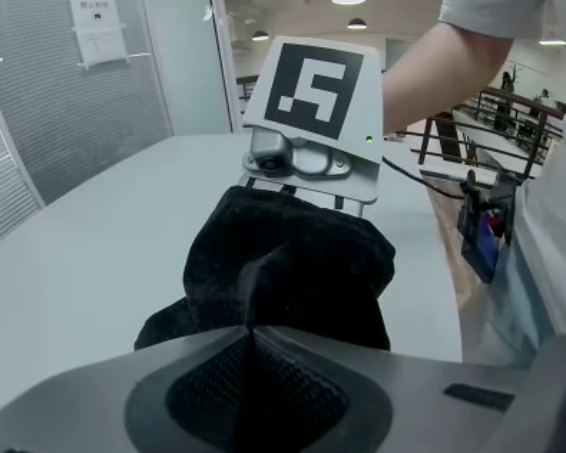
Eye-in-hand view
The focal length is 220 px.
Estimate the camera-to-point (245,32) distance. Its depth is about 3.10 metres.
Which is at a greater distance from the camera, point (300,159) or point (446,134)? Point (446,134) is the more distant one.
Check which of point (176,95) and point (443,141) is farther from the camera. Point (443,141), I'd say.
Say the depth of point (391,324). That's 0.21 metres.
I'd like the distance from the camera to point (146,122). Somewhere near 1.21 metres.
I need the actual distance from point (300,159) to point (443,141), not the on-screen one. About 3.33 metres.
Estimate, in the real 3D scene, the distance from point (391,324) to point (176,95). Looks like 1.93 metres.
